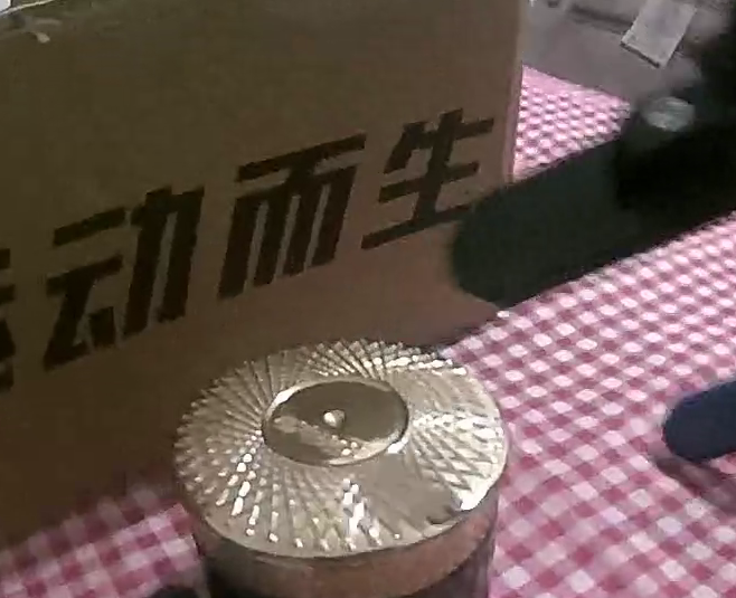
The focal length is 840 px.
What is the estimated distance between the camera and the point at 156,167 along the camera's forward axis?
0.158m

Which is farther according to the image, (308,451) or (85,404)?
(85,404)

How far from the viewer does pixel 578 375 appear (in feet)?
0.727

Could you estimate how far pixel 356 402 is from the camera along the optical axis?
5.48 inches

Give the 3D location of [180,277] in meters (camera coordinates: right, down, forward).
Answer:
(-0.039, -0.005, 0.173)

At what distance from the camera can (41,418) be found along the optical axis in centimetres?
16.5

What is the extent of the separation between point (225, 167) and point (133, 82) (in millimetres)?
29

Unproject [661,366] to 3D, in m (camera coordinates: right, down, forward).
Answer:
(0.081, 0.018, 0.223)

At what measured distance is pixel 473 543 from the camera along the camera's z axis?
0.418ft

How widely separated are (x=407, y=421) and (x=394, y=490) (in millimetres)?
15

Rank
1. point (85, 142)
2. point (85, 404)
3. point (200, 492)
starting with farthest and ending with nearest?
point (85, 404), point (85, 142), point (200, 492)

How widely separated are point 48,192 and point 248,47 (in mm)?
47

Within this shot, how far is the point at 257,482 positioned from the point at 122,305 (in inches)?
2.33

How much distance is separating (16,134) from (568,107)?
32.4 centimetres

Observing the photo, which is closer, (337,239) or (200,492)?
(200,492)

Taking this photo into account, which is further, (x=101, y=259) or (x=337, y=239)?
(x=337, y=239)

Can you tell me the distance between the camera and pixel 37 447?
0.549 ft

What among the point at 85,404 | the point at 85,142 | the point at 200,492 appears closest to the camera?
the point at 200,492

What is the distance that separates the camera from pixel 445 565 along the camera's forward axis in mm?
124

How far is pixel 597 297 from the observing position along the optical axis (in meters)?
0.257

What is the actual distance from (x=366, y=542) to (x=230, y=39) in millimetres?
97

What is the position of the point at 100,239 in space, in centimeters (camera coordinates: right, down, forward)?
(-5.2, -1.2, 15.8)

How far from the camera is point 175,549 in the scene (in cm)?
17.2
